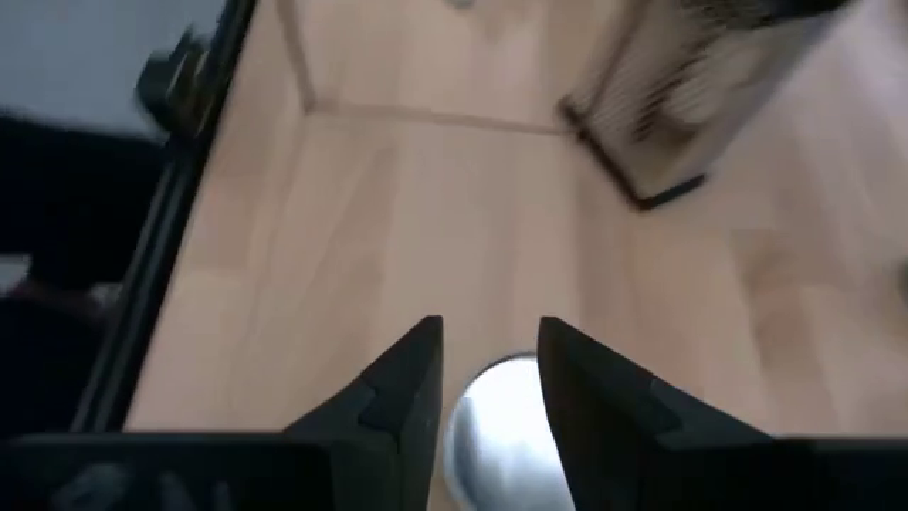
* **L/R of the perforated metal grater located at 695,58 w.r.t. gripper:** Right
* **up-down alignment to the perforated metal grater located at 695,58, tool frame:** Up: 7.0 centimeters
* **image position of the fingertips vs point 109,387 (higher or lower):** Higher
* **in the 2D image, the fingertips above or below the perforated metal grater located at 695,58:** Below
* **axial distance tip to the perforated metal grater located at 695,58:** 21.8 centimeters
